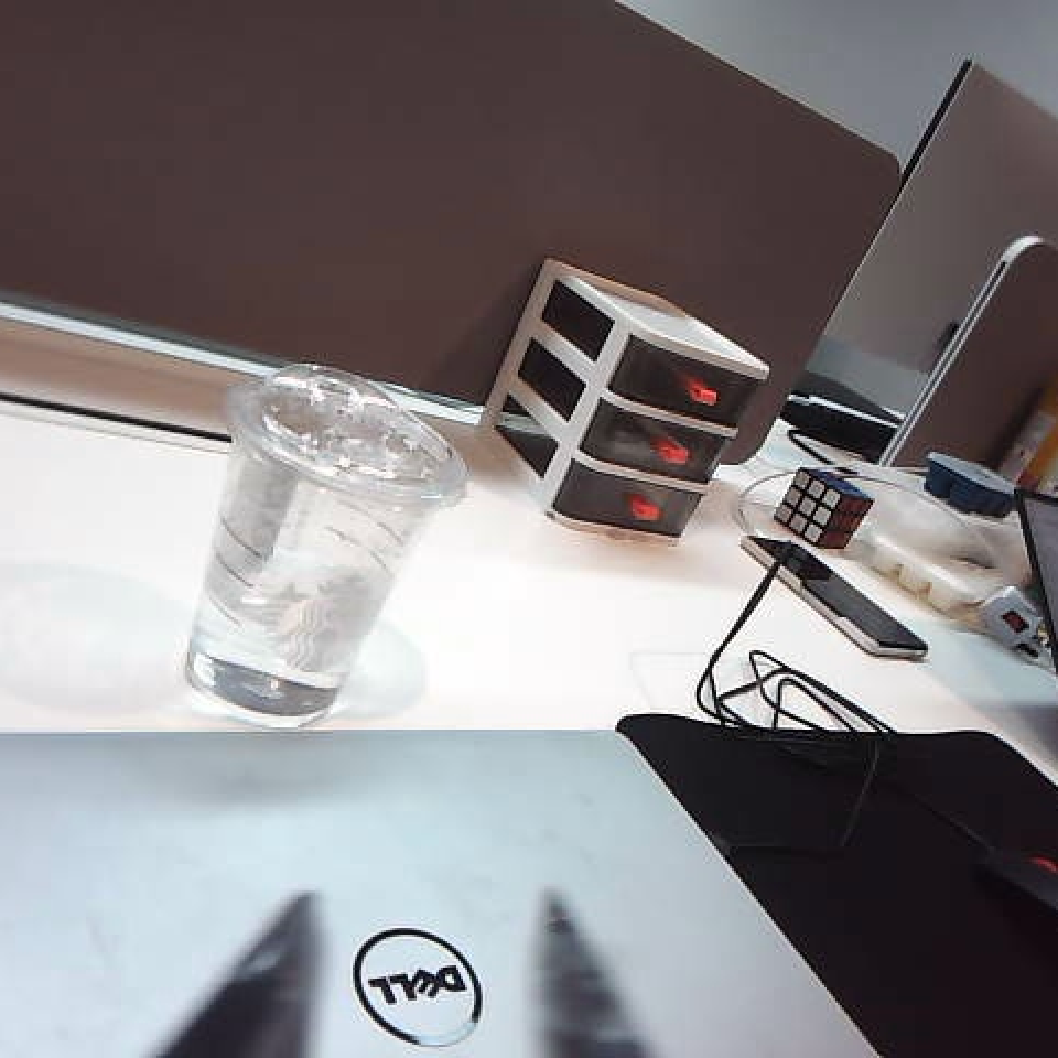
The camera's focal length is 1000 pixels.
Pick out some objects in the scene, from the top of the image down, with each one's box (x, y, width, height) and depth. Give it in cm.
- white drawer organizer: [481, 260, 288, 282]; 70.8 cm
- clear plastic cup: [187, 366, 280, 361]; 34.5 cm
- rubik's cube: [774, 467, 99, 82]; 95.1 cm
- smartphone: [741, 536, 187, 123]; 78.3 cm
- white power adapter: [979, 586, 66, 71]; 90.9 cm

